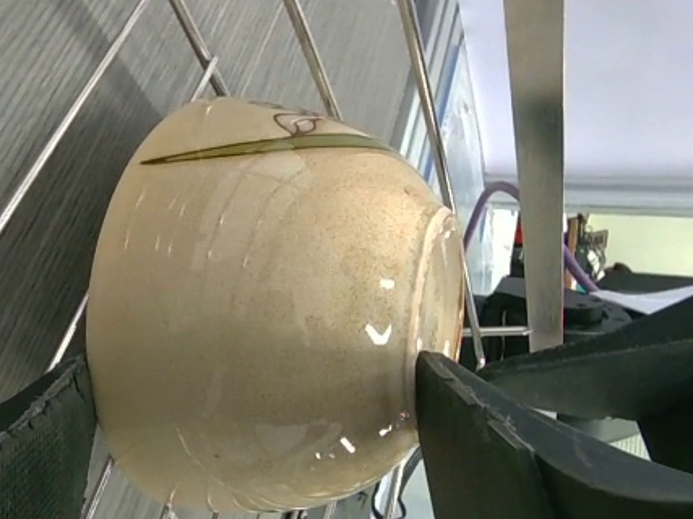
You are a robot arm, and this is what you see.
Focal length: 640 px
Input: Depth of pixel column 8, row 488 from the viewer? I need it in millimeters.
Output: It's 75 millimeters away.
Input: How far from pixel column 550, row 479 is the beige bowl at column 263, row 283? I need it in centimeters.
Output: Straight line: 6.3 centimeters.
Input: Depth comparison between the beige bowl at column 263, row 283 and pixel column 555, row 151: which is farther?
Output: That's pixel column 555, row 151.
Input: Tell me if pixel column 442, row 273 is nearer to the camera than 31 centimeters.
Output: yes
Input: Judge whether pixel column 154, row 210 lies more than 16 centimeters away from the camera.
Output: no
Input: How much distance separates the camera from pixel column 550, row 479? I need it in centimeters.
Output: 7.3 centimeters from the camera.
